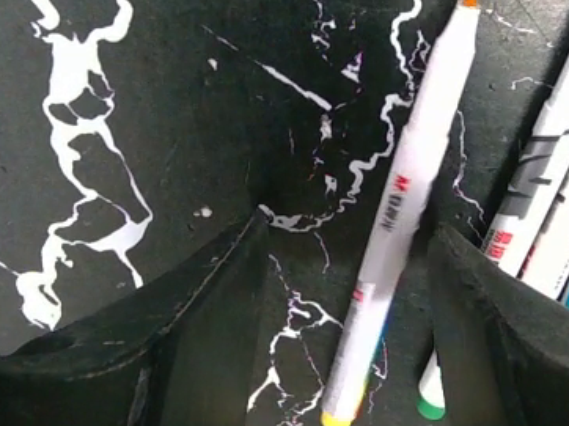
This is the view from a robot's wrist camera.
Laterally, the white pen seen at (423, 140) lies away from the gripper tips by 0.7 inches right.
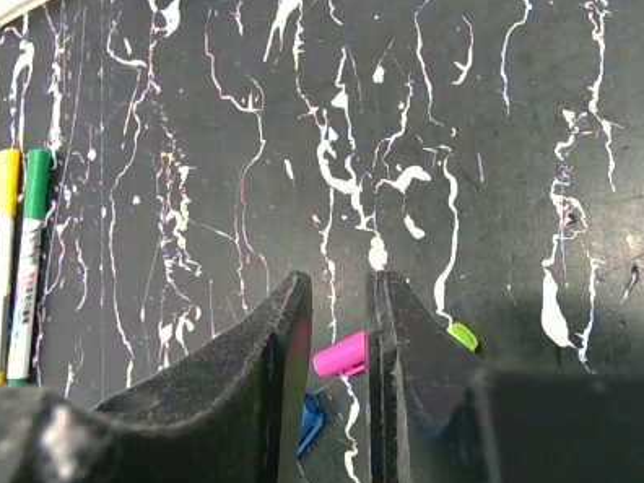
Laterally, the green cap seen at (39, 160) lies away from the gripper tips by 7.3 inches left.
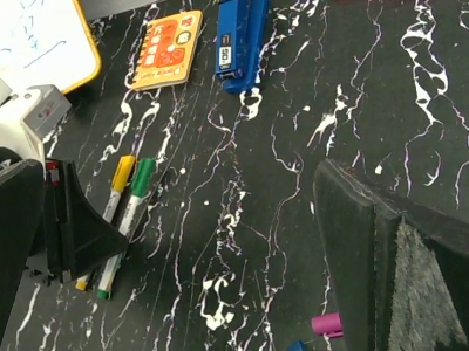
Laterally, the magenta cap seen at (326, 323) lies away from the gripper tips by 3.6 inches right.
